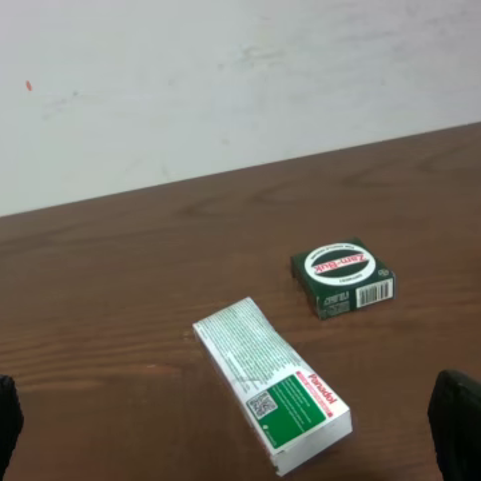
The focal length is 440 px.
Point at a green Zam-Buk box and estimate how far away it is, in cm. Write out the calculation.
Position in the image: (346, 279)
Endpoints: (303, 289), (382, 264)
Size in the image = √((382 − 303)² + (289 − 264)²) = 83 px
Actual size ≈ 6.5 cm
Depth = focal length × actual size / size in the image = 440 × 6.5 / 83 = 34.5 cm
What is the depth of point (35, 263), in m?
0.501
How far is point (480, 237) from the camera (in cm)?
38.4
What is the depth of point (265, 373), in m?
0.267
